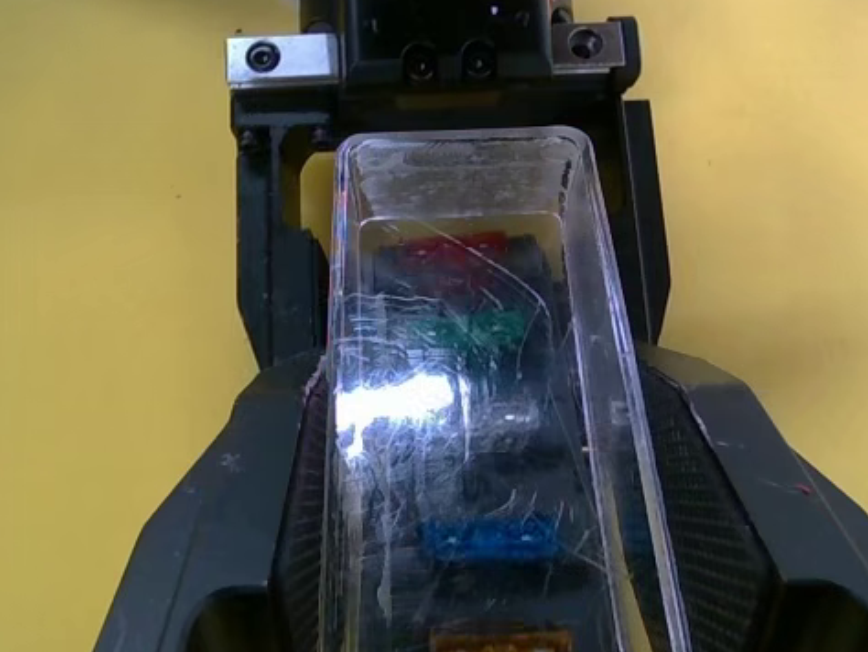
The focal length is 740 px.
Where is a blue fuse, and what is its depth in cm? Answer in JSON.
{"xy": [526, 539], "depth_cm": 8.5}
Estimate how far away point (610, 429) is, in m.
0.09
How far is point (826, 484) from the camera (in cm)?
6.5
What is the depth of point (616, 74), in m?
0.13
